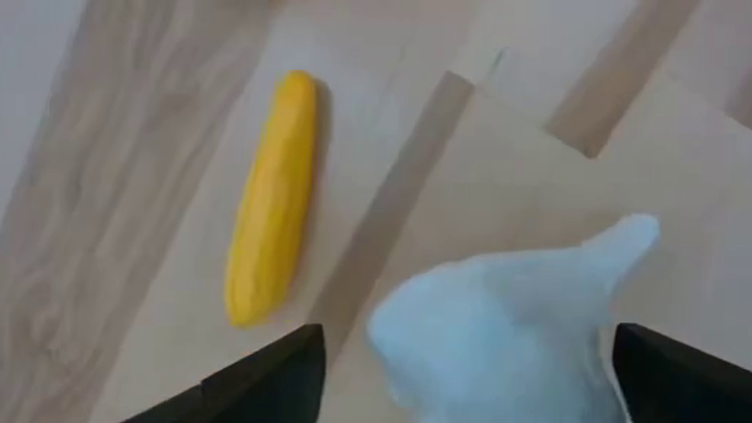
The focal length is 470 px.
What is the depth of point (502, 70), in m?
0.116
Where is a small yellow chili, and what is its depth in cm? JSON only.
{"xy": [274, 196], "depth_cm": 11.5}
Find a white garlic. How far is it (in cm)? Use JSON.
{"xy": [501, 371], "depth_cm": 8.4}
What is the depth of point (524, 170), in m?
0.120
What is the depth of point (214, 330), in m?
0.137
